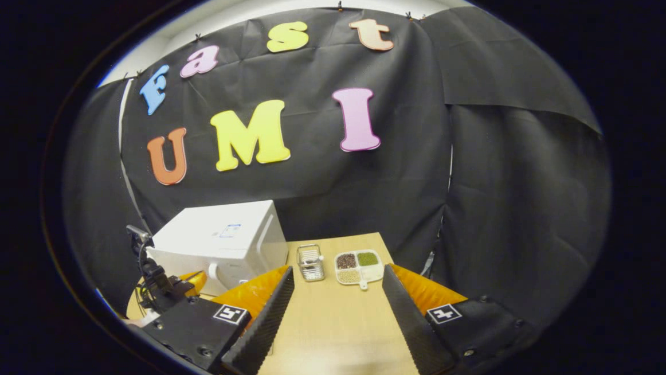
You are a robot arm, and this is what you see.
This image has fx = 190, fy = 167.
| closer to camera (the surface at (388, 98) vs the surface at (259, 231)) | the surface at (259, 231) |
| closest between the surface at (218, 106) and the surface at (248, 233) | the surface at (248, 233) |
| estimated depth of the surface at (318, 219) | 84.3 cm |
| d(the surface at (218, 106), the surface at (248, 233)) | 68.7 cm |
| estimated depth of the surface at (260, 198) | 79.6 cm |
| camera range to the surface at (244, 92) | 65.0 cm |
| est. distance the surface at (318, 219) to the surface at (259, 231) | 42.0 cm |
